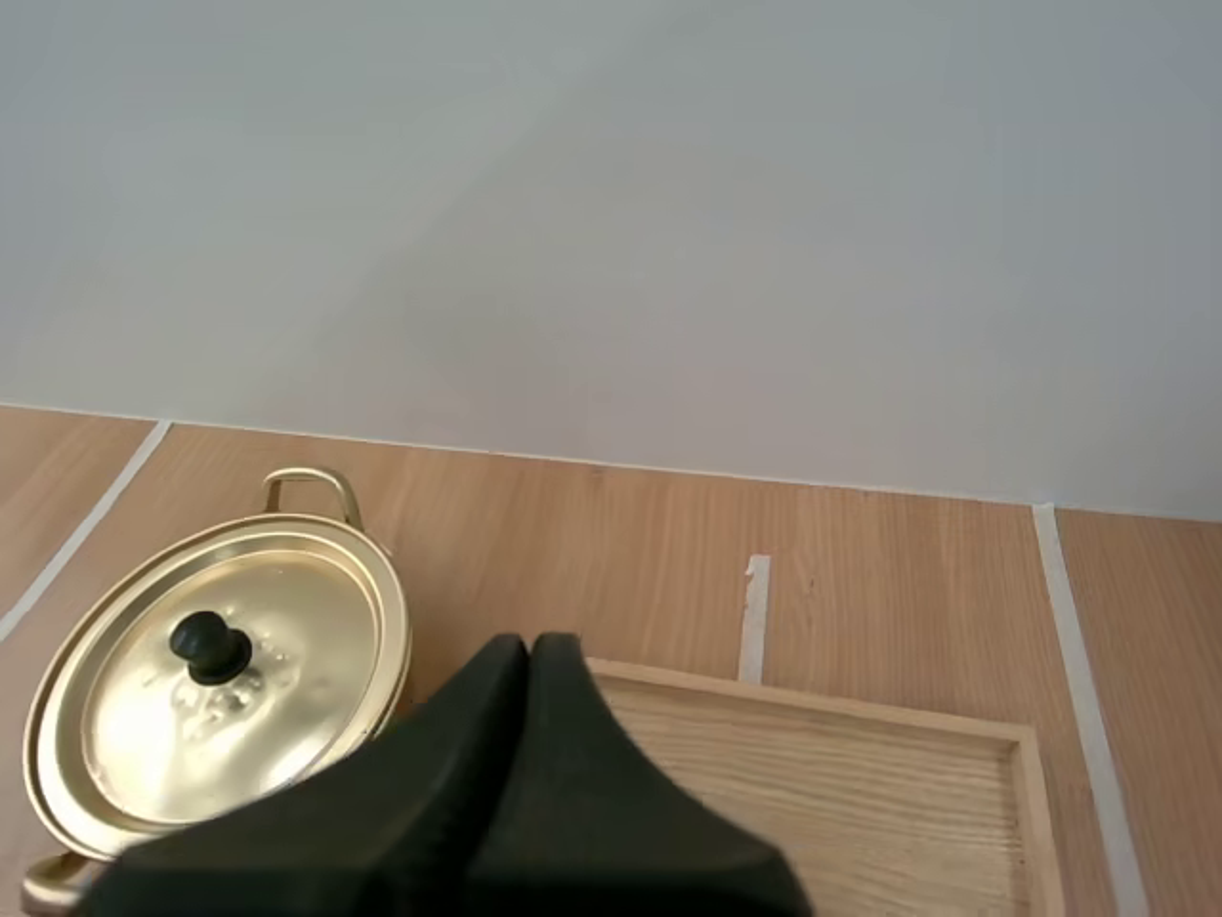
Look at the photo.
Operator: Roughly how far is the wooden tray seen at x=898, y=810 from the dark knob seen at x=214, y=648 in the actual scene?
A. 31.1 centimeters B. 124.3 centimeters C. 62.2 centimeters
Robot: A.
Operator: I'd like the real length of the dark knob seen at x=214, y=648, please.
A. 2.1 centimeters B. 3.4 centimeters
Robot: B.
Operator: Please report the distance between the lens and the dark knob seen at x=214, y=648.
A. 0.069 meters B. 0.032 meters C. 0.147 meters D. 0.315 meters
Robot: D.
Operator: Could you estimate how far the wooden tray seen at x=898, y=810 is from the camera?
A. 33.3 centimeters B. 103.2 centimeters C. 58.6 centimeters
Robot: A.
